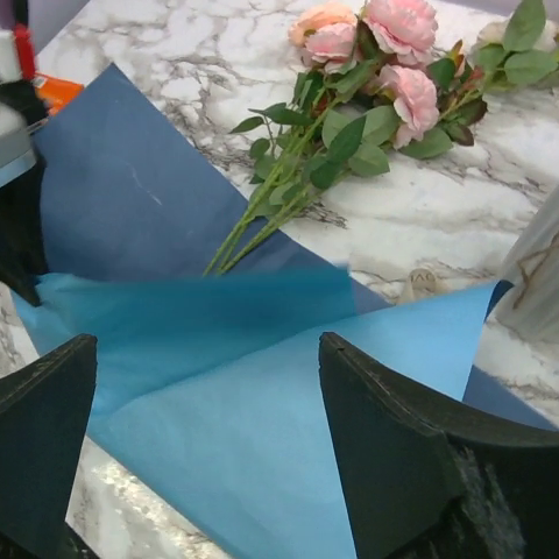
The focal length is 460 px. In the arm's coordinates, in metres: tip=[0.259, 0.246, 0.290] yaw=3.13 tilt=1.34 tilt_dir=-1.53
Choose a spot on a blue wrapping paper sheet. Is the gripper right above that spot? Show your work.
Blue wrapping paper sheet: at (210, 408)
Going straight down, the gripper lands at: (280, 435)
Gap right in the image ≈ -0.056 m
Gap up in the image ≈ 0.025 m
Image right, in the arm's axes = (cos(yaw), sin(yaw)) = (cos(3.13), sin(3.13)) = (-1.000, 0.012)
Image up, in the arm's axes = (-sin(yaw), cos(yaw)) = (-0.012, -1.000)
Move = gap right × image right + gap up × image up = -0.056 × (-1.000, 0.012) + 0.025 × (-0.012, -1.000) = (0.056, -0.026) m
New position = tip + move = (0.259, 0.246) + (0.056, -0.026) = (0.315, 0.220) m
Length of the move = √(0.056² + (-0.026)²) = 0.062 m
Lined up (within 0.02 m)? 0.062 ≥ 0.02, so no
